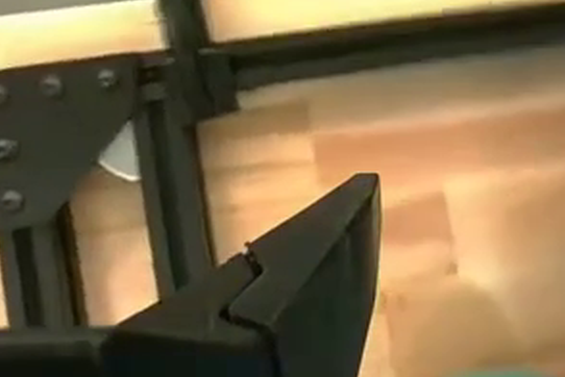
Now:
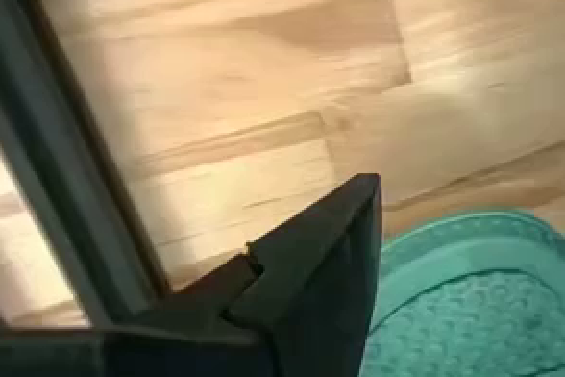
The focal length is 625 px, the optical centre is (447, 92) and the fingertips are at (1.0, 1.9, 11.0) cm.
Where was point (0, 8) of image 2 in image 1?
[187, 189]
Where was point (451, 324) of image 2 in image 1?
out of view
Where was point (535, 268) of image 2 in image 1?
out of view
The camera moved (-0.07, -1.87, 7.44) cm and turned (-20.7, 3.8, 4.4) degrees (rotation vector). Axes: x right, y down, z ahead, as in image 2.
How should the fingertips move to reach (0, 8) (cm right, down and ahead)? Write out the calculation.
In image 1: (187, 189)
Lens distortion: small
Corrected for the turn = (187, 189) rotated by (20.7, -3.8, -4.4) degrees = (135, -18)
Disparity in x = 135 - 0 = 135 px
Pixels from centre = 135 - 447 = -312 px
Depth = (focal length * move right - pixels from centre * move ahead) / disparity = (625 * (-0.07) - (-312) * 7.44) / 135 = (-43.75 - (-2321.28)) / 135 = 2277.53 / 135 = 16.9 cm
Right of the camera: about -12.3 cm
Down from the camera: about -2.3 cm
Offset = (right, down, depth) - fingertips = (-12.3, -2.3, 16.9) - (1.0, 1.9, 11.0) = (-13.3, -4.2, 5.9) cm
Is that point where the fingertips would close? no
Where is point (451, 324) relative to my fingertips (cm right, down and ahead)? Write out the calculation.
In image 1: out of view, so can't triangulate
Depth by eye: about 16.4 cm
Right of the camera = (x - centre x) * depth / focal length = (451 - 447) * 16.4 / 625 = 0.1 cm
Down from the camera = (y - centre y) * depth / focal length = (324 - 92) * 16.4 / 625 = 6.1 cm
Offset = (right, down, depth) - fingertips = (0.1, 6.1, 16.4) - (1.0, 1.9, 11.0) = (-0.9, 4.2, 5.4) cm
Is that point where the fingertips would close? no
